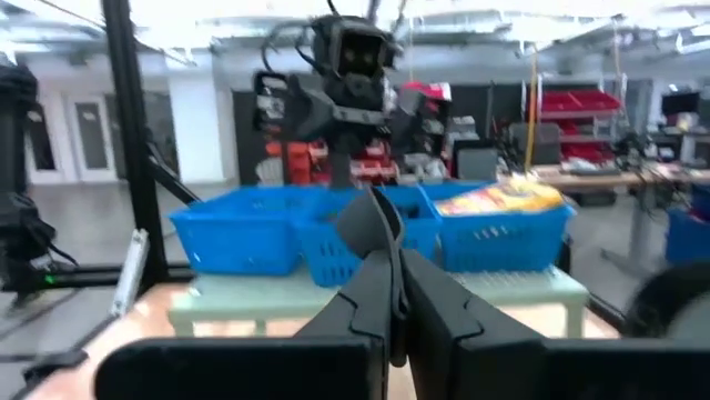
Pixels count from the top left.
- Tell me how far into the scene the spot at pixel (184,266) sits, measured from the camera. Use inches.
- 28.1 inches.
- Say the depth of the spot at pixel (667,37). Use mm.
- 4067 millimetres.
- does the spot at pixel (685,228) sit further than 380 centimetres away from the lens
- No.
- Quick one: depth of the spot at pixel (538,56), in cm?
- 438.9 centimetres.
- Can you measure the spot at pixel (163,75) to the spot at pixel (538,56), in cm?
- 470.6 centimetres.
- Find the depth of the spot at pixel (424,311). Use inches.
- 2.9 inches.
